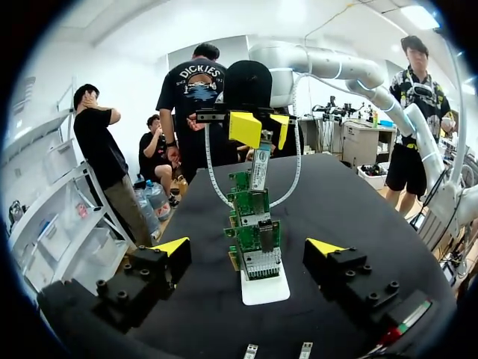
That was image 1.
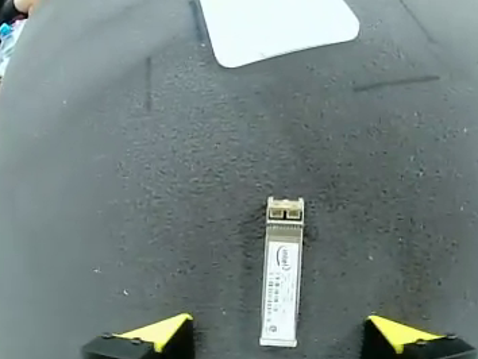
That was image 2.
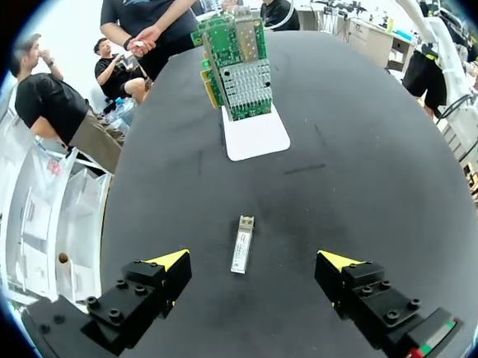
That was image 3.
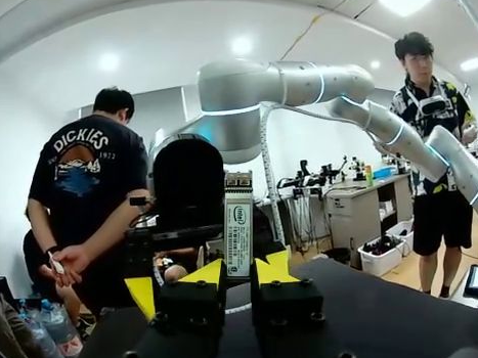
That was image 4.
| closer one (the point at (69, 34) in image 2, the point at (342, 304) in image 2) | The point at (342, 304) in image 2. |
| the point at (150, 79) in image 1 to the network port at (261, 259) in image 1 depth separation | 2023 millimetres. |
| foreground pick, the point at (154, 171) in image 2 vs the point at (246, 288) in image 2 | The point at (246, 288) in image 2. |
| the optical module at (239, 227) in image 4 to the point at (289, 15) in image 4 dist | 2261 millimetres. |
